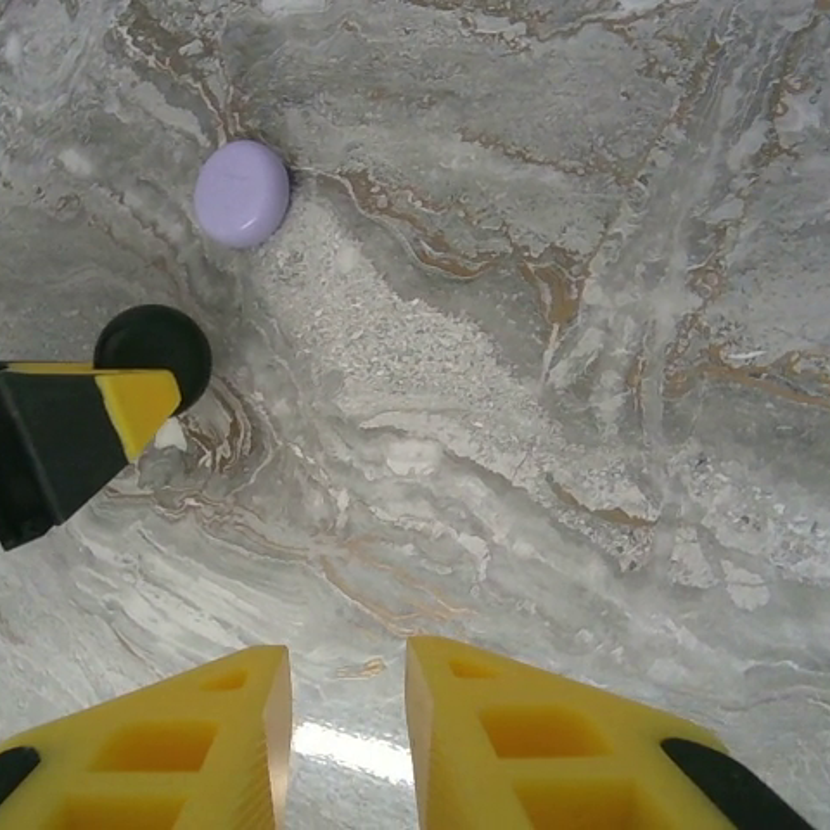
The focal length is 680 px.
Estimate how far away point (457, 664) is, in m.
0.08
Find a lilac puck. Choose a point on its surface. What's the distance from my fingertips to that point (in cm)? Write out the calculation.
Where the fingertips would meet: pixel (347, 671), depth ≈ 9.3 cm
Lilac puck: pixel (242, 189), depth ≈ 30.8 cm
Ahead = object depth - fingertip depth = 30.8 - 9.3 = 21.5 cm
Right of the fingertips ≈ -4.5 cm
Down from the fingertips ≈ -13.9 cm
Total distance = √(ahead² + right² + down²) = √(21.5² + (-4.5)² + (-13.9)²) = 26.0 cm
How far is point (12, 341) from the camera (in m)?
0.41
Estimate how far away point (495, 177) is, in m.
0.27
